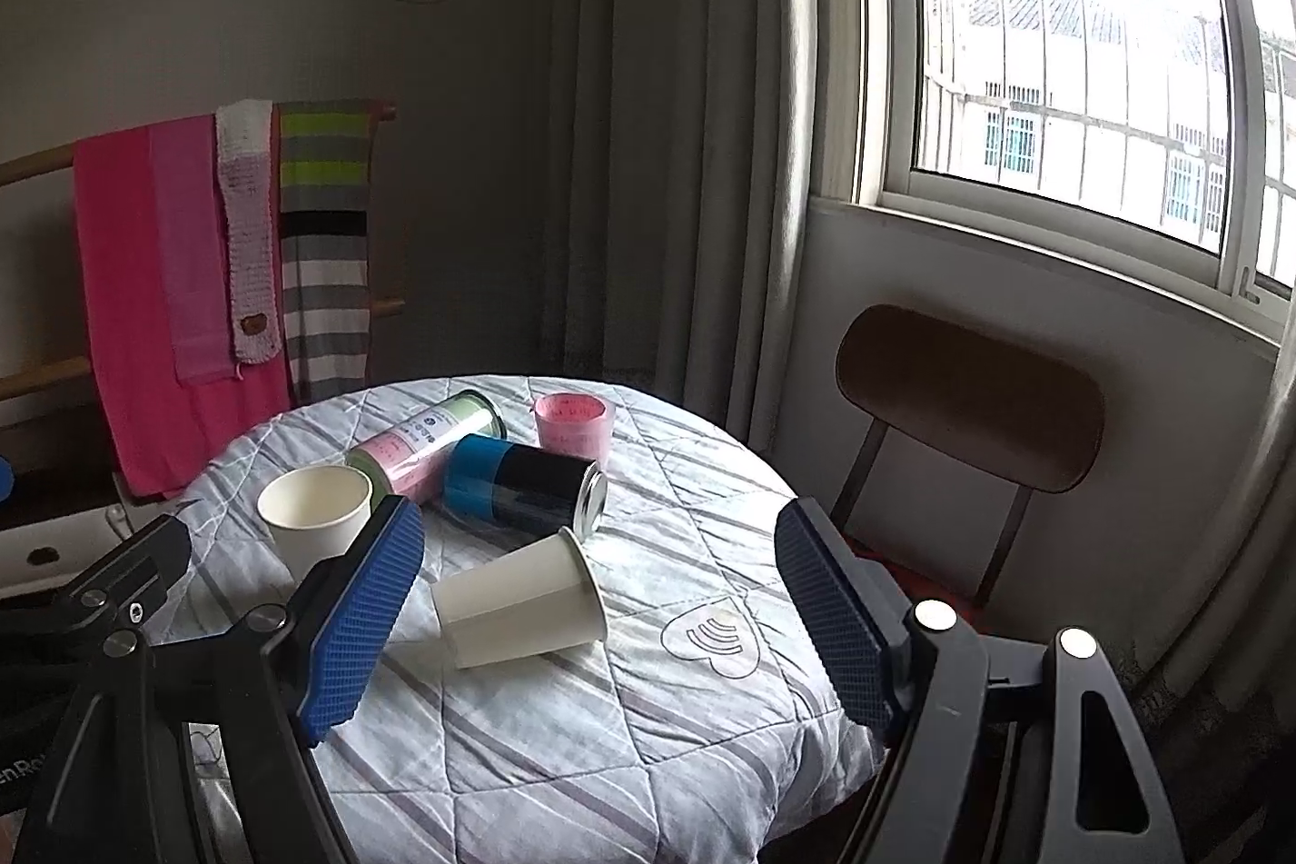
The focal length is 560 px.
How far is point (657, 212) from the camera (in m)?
1.179
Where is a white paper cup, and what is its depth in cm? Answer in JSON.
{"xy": [306, 499], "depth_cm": 32.4}
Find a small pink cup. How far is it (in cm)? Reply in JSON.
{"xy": [573, 425], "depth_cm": 45.6}
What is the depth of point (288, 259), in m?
1.076
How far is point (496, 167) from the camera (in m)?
1.596
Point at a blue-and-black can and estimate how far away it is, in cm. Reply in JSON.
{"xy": [518, 486], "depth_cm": 39.9}
